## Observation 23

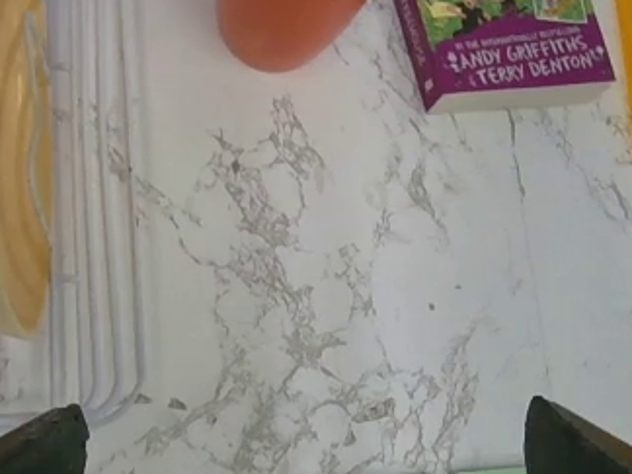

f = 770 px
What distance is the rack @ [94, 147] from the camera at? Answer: 15.9 inches
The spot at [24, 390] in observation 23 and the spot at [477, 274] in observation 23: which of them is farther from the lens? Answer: The spot at [477, 274] in observation 23
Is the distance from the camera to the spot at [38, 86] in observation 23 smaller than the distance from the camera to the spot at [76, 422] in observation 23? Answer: No
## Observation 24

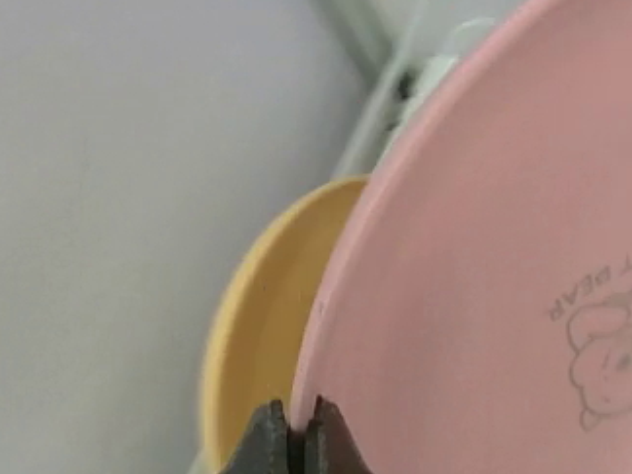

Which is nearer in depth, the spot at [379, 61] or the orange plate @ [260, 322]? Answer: The orange plate @ [260, 322]
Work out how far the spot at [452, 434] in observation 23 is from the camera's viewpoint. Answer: 16.2 inches
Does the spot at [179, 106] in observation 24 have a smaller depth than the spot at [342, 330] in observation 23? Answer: No
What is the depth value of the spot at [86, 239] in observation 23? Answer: 15.1 inches
